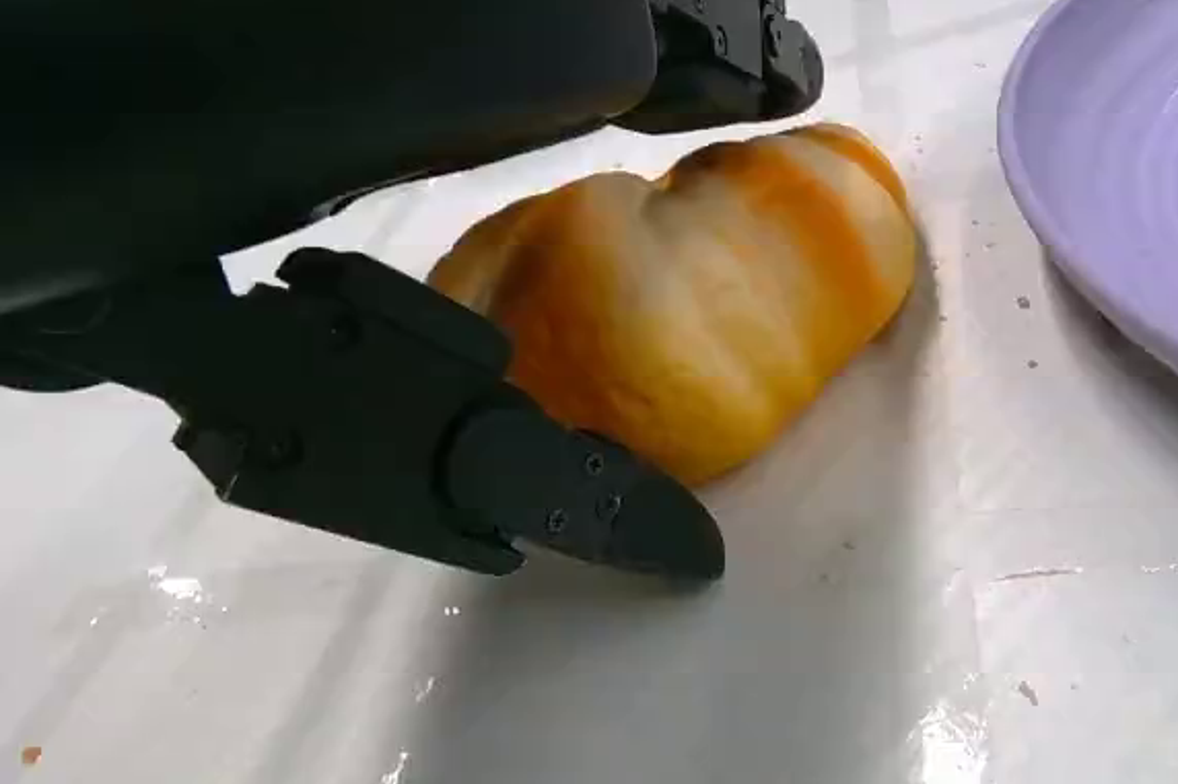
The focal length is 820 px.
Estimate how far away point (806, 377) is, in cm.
14.2
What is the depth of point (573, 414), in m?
0.133
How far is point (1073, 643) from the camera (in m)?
0.105
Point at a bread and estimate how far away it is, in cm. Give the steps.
Pixel: (690, 295)
Edges: (605, 173), (822, 390)
Size in the image = sqrt((822 - 605)**2 + (390 - 173)**2) = 307 px
True size ~ 5.4 cm
Distance from the camera = focal length * true size / size in the image = 820 * 5.4 / 307 = 14.4 cm
